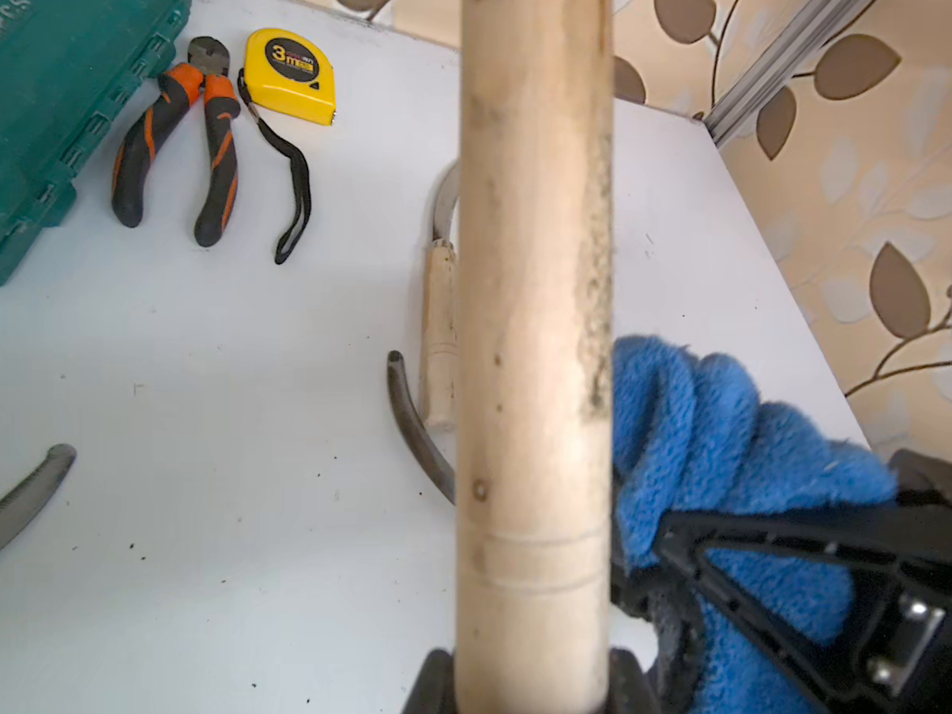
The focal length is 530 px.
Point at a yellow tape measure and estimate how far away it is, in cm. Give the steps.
Pixel: (288, 72)
Edges: (282, 112), (302, 38)
Size in pixels = sqrt((302 - 282)^2 + (112 - 38)^2) = 77 px
Actual size: about 5.5 cm
Depth = focal length * actual size / size in pixels = 530 * 5.5 / 77 = 37.9 cm
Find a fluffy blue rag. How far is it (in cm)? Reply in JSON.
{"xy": [709, 450], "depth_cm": 14.8}
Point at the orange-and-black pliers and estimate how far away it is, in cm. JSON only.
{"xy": [198, 78], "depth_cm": 33.1}
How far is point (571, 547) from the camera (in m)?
0.068
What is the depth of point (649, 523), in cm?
14.8
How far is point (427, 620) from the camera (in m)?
0.283
